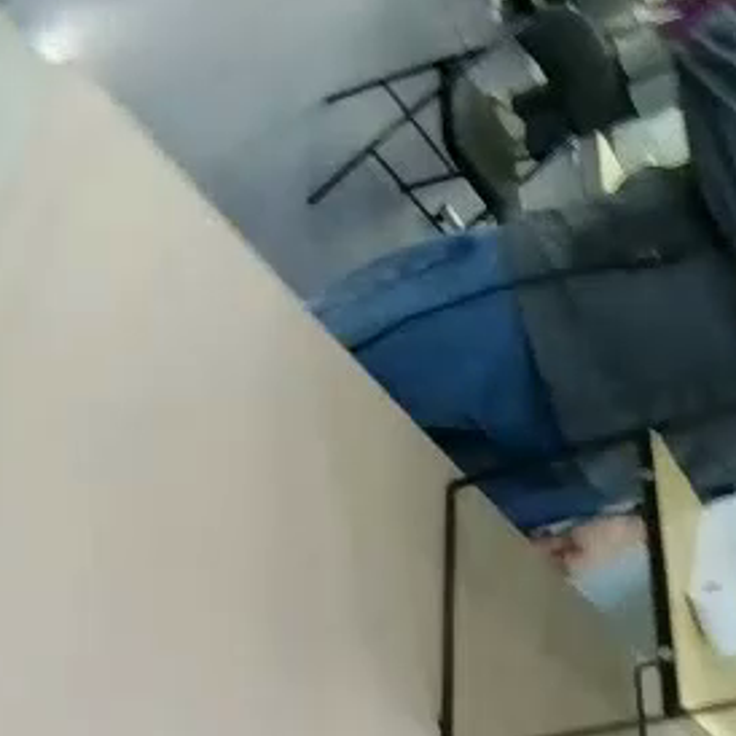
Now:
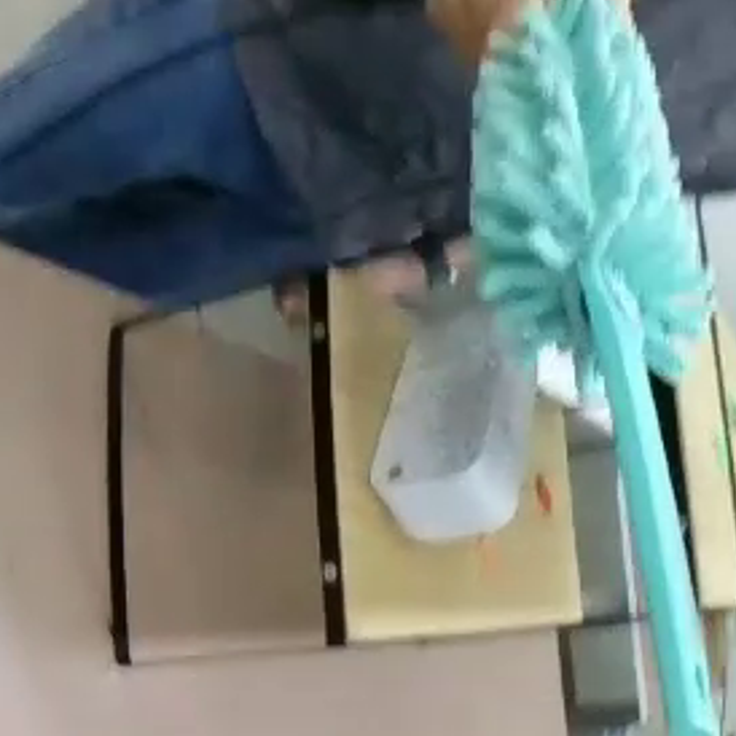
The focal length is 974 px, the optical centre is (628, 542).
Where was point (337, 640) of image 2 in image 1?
[671, 707]
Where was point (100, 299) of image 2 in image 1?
[439, 461]
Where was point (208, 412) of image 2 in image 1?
[508, 585]
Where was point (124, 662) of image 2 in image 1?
out of view
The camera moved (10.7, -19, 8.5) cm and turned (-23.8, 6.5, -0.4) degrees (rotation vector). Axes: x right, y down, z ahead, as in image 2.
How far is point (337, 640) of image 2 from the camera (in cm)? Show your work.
Same point in image 1: (671, 707)
Lens distortion: too large to triangulate
Depth ≈ 46.9 cm
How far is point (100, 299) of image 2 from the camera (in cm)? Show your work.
Same point in image 1: (439, 461)
Lens distortion: too large to triangulate
Depth ≈ 51.8 cm
